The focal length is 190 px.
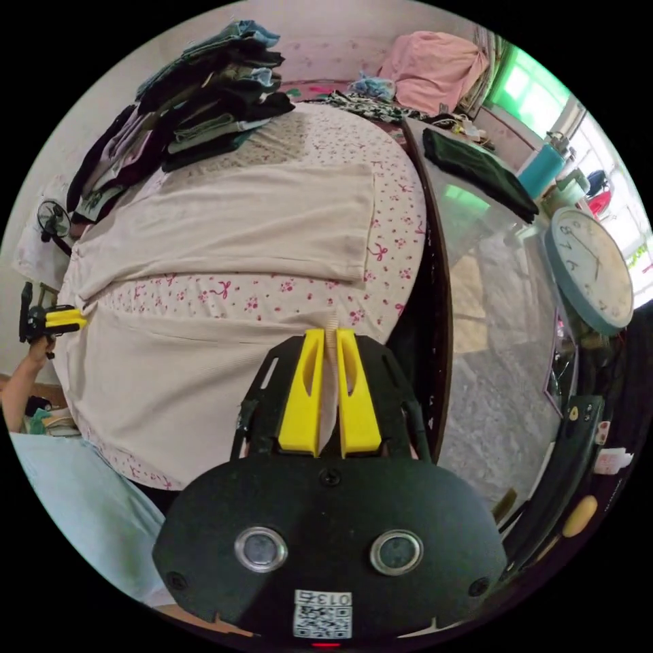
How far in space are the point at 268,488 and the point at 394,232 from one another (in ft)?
0.87

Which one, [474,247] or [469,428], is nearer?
[469,428]

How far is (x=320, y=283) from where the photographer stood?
20.3cm

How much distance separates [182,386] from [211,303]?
0.10 meters

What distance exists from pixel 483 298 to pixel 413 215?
14.7 centimetres

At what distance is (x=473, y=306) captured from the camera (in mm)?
174

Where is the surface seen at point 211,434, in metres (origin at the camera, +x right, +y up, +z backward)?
(-0.125, -0.110, -0.165)

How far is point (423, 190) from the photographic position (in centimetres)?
24.3

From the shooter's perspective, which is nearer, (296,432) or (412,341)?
(296,432)

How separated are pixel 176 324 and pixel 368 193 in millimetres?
313

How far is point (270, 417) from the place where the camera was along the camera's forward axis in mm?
67

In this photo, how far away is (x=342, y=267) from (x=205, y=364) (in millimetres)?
181

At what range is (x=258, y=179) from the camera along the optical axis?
0.24m

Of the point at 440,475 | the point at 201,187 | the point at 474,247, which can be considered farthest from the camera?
the point at 201,187

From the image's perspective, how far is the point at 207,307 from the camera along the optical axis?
196 millimetres

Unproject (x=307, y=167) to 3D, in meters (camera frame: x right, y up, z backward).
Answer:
(-0.035, 0.274, -0.248)

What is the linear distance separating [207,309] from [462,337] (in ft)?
0.92

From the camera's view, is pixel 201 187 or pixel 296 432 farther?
pixel 201 187

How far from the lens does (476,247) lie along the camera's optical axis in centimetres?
19.1

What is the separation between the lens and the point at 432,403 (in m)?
0.18

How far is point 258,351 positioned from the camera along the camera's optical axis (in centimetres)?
17.8

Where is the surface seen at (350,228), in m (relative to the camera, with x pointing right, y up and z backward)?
(0.028, 0.128, -0.217)

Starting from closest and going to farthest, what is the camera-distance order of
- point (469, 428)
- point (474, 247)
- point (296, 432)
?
point (296, 432)
point (469, 428)
point (474, 247)
